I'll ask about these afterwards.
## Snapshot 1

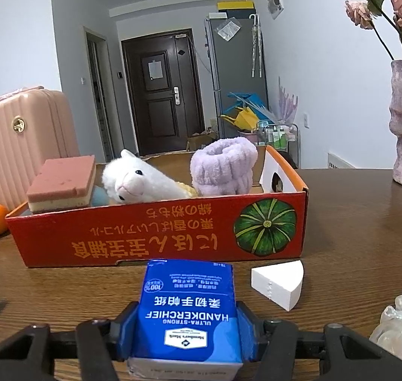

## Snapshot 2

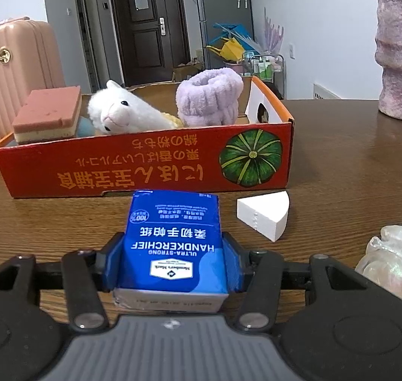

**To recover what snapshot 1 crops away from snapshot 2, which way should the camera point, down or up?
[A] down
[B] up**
A

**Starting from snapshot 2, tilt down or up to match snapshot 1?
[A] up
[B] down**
A

